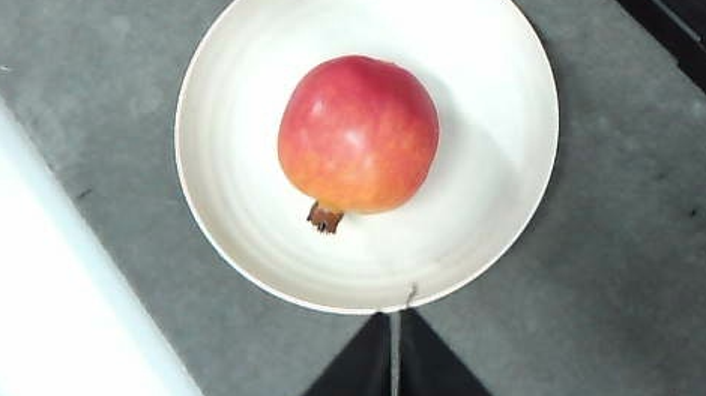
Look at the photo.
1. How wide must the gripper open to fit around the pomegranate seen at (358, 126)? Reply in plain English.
Just about 7.8 cm.
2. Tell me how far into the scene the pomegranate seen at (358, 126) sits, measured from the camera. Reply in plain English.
The depth is 30.1 cm.
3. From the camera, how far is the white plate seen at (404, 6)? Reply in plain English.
The depth is 38.9 cm.
